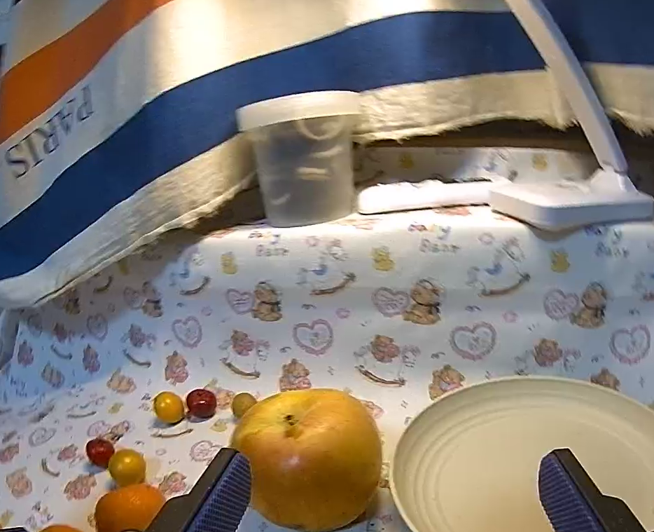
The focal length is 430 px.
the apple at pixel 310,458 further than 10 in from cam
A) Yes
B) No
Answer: B
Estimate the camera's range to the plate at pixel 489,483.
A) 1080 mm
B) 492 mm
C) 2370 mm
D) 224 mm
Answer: D
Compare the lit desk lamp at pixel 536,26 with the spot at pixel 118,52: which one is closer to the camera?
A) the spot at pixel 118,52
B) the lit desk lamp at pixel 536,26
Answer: B
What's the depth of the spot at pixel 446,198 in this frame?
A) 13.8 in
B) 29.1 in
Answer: A
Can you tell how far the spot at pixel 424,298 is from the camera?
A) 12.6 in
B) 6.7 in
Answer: A
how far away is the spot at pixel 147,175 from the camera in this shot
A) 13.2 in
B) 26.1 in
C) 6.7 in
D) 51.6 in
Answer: A
